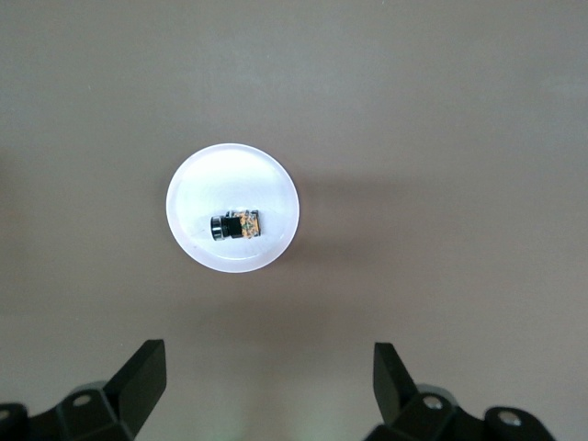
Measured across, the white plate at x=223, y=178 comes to 18.5cm.
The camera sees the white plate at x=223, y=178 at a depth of 50.1cm.
